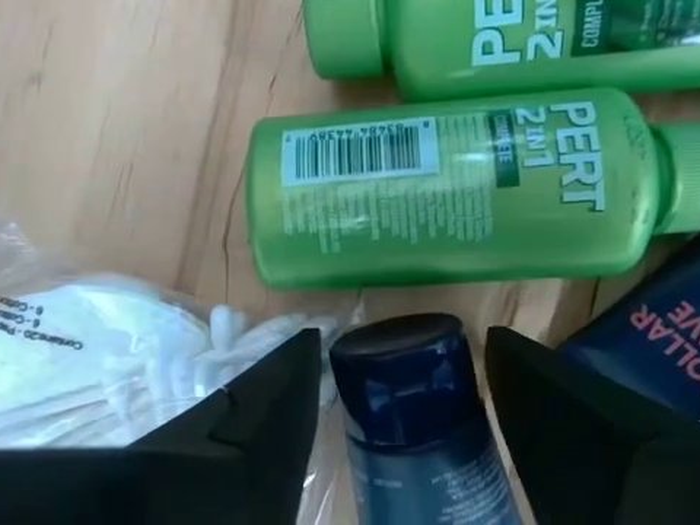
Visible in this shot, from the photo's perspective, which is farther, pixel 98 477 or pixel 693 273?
pixel 693 273

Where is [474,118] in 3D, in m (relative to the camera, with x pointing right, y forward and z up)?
(0.025, 0.093, 0.028)

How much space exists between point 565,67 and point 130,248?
0.372 feet

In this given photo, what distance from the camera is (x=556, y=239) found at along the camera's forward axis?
9.0 centimetres

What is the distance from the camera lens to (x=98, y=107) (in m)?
0.130

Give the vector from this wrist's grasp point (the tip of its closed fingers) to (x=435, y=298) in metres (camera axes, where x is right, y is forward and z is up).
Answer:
(0.007, 0.007, 0.010)

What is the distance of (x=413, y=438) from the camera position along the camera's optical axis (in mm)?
89

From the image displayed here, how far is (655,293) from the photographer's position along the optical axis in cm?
10.0

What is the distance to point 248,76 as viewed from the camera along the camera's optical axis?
0.124 m

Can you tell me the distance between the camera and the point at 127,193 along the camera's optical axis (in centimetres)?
12.8

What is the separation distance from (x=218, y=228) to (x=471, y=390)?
0.246ft

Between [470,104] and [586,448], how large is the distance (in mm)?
66

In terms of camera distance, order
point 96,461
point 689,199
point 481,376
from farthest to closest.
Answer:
point 481,376 > point 689,199 > point 96,461

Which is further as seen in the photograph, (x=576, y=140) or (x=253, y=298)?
(x=253, y=298)

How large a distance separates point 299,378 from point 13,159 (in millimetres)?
110

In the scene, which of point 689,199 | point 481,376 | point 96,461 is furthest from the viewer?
point 481,376

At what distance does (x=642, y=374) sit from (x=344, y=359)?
6.6cm

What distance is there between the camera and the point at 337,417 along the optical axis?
0.385ft

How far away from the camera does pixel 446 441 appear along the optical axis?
9.0 cm

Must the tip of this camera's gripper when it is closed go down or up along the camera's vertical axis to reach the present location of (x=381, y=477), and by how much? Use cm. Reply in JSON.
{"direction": "down", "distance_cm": 2.3}

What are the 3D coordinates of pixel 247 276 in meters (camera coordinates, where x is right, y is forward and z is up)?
(-0.026, 0.123, -0.004)

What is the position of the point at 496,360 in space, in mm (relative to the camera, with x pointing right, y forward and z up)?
(30, 97, -20)

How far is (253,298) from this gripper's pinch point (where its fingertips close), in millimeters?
43

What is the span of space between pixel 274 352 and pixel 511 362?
0.045m

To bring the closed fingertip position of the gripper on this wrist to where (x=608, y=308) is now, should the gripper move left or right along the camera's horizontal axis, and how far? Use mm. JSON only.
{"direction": "right", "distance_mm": 46}

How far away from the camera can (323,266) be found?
96 mm

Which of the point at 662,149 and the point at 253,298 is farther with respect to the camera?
the point at 253,298
